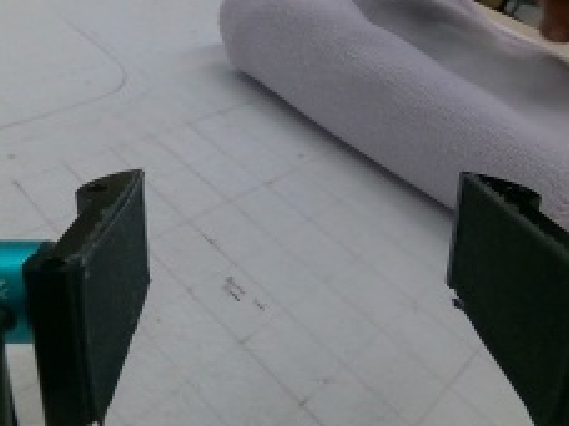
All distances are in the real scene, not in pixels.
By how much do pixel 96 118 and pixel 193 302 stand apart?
0.333ft

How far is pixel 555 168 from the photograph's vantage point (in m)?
0.201

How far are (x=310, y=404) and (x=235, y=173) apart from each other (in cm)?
9.9

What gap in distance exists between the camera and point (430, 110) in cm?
21.9

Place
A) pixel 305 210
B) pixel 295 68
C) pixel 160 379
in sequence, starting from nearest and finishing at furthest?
1. pixel 160 379
2. pixel 305 210
3. pixel 295 68

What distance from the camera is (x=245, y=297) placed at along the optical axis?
0.171 meters

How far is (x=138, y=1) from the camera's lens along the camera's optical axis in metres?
0.319

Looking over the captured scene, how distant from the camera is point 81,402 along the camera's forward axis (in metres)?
0.071

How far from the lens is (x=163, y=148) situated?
216 mm

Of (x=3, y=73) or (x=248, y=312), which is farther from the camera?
(x=3, y=73)

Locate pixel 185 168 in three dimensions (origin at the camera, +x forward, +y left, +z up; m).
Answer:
(0.211, 0.039, 0.018)

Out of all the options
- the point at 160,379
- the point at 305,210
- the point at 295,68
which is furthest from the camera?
the point at 295,68

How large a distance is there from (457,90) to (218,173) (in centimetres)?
10.1

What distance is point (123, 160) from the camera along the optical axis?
20.5 centimetres

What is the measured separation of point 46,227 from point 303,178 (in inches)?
4.04

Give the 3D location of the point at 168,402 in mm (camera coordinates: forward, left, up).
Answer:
(139, 30, -48)

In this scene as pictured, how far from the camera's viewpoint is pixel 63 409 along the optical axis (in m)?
0.071

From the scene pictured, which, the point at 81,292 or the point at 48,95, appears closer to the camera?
the point at 81,292

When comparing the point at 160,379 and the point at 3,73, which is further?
the point at 3,73

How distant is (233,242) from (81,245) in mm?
115

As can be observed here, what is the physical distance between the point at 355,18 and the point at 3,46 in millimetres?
167

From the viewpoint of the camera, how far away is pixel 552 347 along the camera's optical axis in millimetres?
78

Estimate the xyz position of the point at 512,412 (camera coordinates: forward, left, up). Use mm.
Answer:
(165, -66, -58)
